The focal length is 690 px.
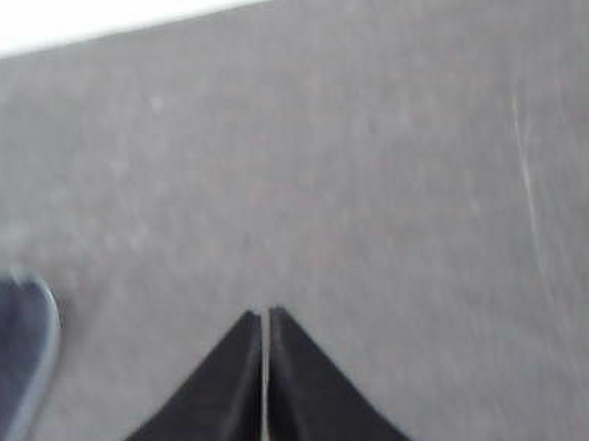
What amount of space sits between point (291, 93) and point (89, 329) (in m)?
0.249

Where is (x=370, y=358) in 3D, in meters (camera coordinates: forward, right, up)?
(0.321, 0.034, -0.062)

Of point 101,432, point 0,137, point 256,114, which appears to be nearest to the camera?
point 101,432

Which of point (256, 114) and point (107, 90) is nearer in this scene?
point (256, 114)

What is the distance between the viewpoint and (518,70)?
1.601ft

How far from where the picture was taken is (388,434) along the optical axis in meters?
0.084

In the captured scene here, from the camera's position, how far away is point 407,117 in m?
0.470

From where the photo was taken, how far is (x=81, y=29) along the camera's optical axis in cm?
70.8

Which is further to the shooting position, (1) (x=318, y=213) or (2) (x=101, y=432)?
(1) (x=318, y=213)

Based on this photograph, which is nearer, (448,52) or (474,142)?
(474,142)

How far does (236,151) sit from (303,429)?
0.404 meters

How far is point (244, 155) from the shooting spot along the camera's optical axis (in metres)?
0.475

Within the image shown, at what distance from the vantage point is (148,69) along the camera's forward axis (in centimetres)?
62.2

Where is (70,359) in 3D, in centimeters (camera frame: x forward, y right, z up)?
(35.6, -11.5, -7.1)

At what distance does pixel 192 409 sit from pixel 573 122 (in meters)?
0.394

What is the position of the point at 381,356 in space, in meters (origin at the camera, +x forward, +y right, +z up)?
(0.321, 0.039, -0.061)

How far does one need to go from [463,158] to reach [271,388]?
34.1 centimetres

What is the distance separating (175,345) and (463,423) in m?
0.143

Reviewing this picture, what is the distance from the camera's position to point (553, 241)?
1.163ft

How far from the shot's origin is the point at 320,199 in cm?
41.9

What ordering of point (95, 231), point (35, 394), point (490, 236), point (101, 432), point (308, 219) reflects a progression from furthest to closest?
point (95, 231) → point (308, 219) → point (490, 236) → point (35, 394) → point (101, 432)

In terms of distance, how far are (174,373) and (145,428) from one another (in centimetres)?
25.9

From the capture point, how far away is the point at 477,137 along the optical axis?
17.18 inches
